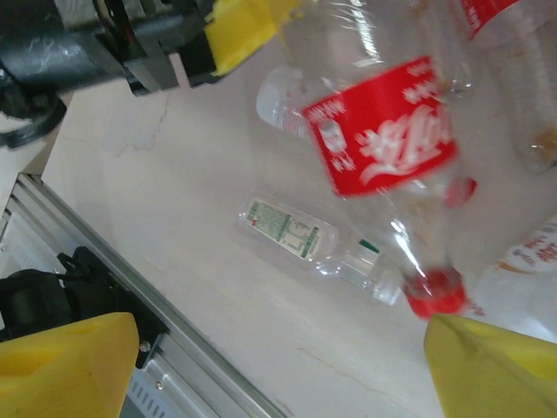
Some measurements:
[INFO] Tool tip up/down in camera frame to the red-labelled bottle at (383, 140): up
[INFO] axial distance tip to the red-labelled bottle at (383, 140): 69 mm
[INFO] tool tip to the green-labelled bottle at (291, 228) along axis: 192 mm
[INFO] sideways alignment to the red-labelled bottle at (383, 140): 41 mm right
